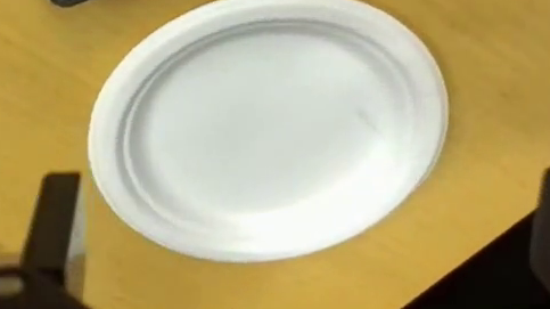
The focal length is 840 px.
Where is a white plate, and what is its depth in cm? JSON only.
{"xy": [269, 122], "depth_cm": 41.1}
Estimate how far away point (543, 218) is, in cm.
15.9
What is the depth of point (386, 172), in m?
0.432
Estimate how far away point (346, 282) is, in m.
0.497
